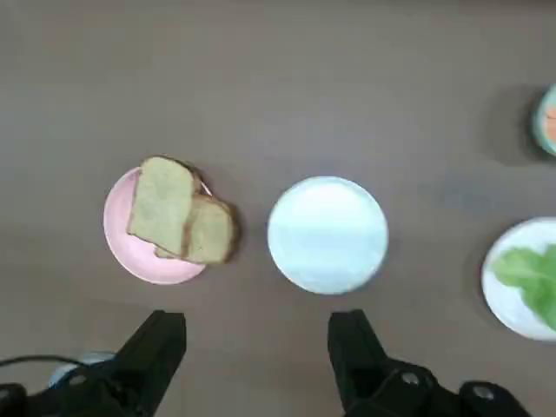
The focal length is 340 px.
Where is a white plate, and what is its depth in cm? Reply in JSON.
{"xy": [327, 223], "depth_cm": 53.5}
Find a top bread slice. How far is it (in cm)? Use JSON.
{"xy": [167, 187], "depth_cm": 51.6}
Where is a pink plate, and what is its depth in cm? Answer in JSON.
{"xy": [134, 252], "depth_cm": 57.5}
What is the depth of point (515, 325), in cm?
51.7
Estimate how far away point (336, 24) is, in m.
0.52
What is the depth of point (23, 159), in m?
0.59
